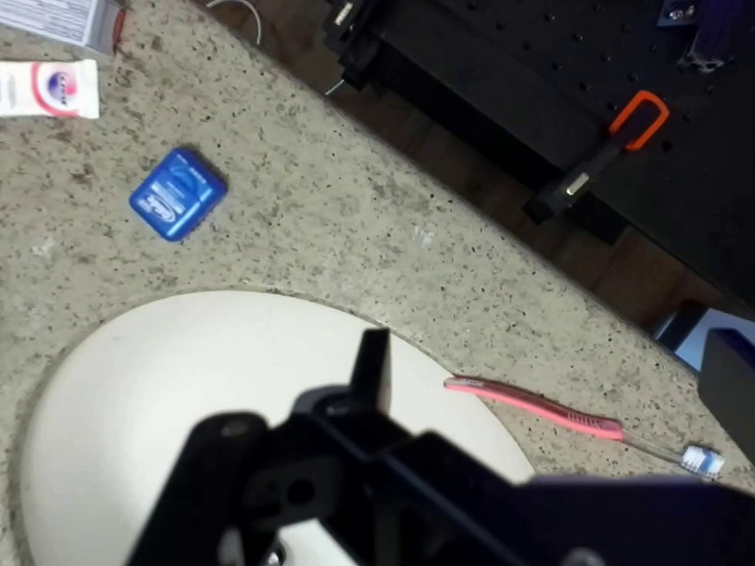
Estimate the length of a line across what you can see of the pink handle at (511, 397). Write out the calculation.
True size ≈ 12.4 cm
Endpoints: (450, 377), (623, 434)
Size in pixels = √((623 − 450)² + (434 − 377)²) = 182 px
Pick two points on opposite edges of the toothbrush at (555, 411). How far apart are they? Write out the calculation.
True size ≈ 19.4 cm
Endpoints: (454, 376), (720, 468)
Size in pixels = √((720 − 454)² + (468 − 376)²) = 281 px
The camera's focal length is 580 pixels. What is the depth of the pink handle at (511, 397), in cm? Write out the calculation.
Distance = focal length × true size ÷ size in pixels = 580 × 12.4 ÷ 182 = 39.5 cm
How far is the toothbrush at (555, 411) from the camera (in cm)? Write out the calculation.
Distance = focal length × true size ÷ size in pixels = 580 × 19.4 ÷ 281 = 40.0 cm
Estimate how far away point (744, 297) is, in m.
0.453
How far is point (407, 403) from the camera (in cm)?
42.1
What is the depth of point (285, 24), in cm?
104.9
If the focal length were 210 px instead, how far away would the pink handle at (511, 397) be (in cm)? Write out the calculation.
Distance = focal length × true size ÷ size in pixels = 210 × 12.4 ÷ 182 = 14.3 cm
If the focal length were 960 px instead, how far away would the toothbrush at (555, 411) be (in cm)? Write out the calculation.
Distance = focal length × true size ÷ size in pixels = 960 × 19.4 ÷ 281 = 66.3 cm
